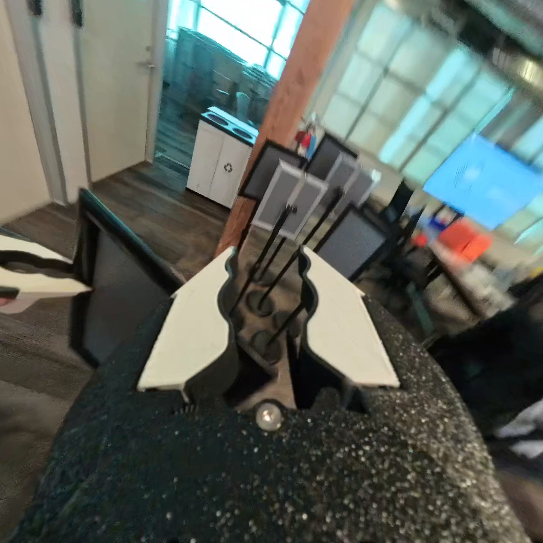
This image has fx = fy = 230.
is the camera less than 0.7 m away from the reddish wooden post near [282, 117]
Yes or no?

No

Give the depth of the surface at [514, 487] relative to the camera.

Around 1.62 m

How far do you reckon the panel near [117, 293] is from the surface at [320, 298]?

Around 0.26 m

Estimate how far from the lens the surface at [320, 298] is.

Around 0.09 m

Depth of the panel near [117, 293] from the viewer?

Around 0.26 m

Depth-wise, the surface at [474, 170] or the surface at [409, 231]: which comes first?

The surface at [409, 231]

